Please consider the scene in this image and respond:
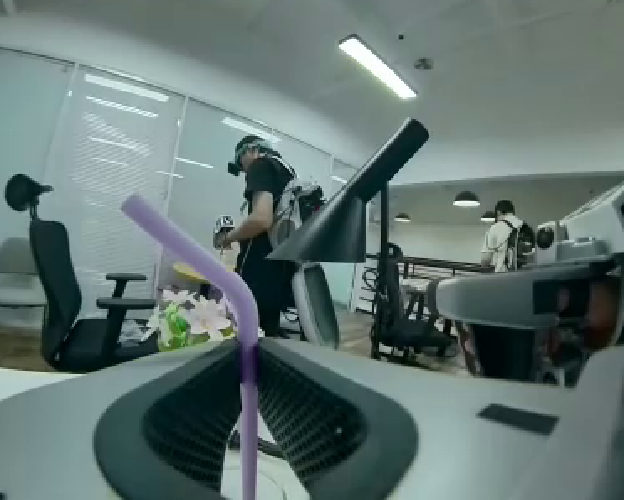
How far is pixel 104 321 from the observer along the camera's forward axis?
3.770 ft

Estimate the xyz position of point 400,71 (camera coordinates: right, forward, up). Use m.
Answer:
(1.371, 3.114, 2.430)

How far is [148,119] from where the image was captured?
1.805 meters

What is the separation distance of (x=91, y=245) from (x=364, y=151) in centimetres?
416.3

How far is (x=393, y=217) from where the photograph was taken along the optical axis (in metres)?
5.535

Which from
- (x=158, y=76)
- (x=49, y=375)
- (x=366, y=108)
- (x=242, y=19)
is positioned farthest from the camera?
(x=366, y=108)

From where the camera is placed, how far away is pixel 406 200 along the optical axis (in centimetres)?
526.8

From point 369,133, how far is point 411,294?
9.719 ft

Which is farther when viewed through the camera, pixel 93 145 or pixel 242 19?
pixel 242 19

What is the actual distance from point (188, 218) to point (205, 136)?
87.5 centimetres

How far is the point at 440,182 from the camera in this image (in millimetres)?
3661

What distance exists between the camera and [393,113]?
13.898 feet

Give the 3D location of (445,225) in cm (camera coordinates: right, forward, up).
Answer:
(263.6, 496.7, 42.5)

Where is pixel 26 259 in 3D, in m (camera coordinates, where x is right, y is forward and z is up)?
(-2.085, 1.142, -0.152)

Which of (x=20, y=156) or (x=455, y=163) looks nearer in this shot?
(x=20, y=156)

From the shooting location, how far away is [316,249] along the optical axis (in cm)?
34.7

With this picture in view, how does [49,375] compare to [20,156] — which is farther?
[20,156]

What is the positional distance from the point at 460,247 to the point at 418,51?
11.197 feet

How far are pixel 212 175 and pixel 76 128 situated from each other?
4.519 ft

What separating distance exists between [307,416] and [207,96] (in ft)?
9.439

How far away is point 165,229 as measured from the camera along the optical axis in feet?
0.277

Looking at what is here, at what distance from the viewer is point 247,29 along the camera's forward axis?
235.8 cm

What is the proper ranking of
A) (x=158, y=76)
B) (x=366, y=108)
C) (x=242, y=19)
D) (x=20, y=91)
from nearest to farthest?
1. (x=20, y=91)
2. (x=158, y=76)
3. (x=242, y=19)
4. (x=366, y=108)
